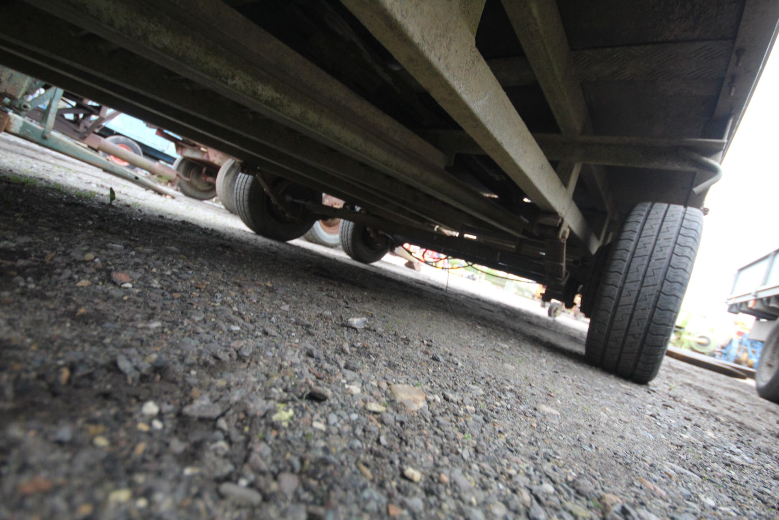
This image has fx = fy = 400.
In this picture, how far from the camera is the steel chassis beam seen at column 600, row 149? Give it in feet. 3.8
What depth would a depth sensor at the camera report for the trailer wheel seen at column 642, row 290? Give it in feet. 4.1
Please report the distance between the lens and the surface at column 110, row 3. Give it in feet. 2.6
